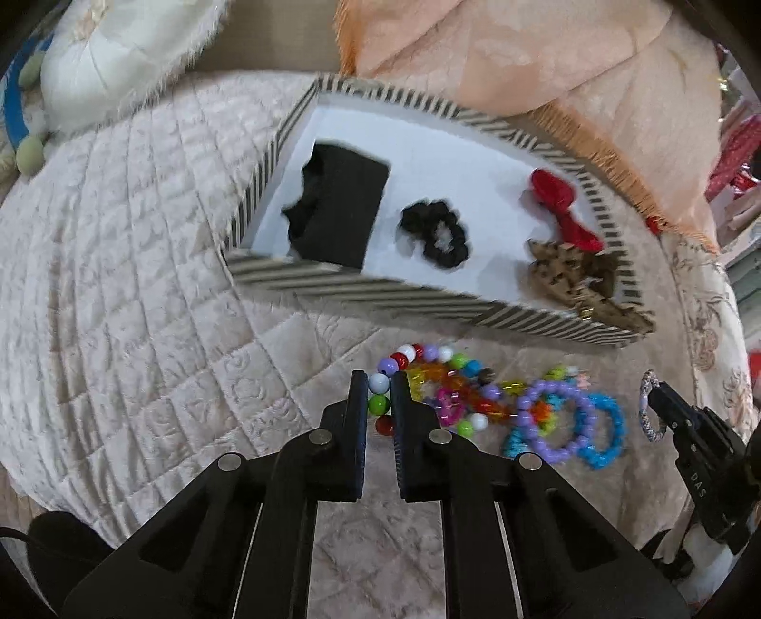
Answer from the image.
Would the red bow be left of centre in a horizontally flipped copy of this image? -> Yes
Listing the black scrunchie and the red bow by position from left to right, someone accidentally reversed the order. Which ended up first, the red bow or the black scrunchie? -> The red bow
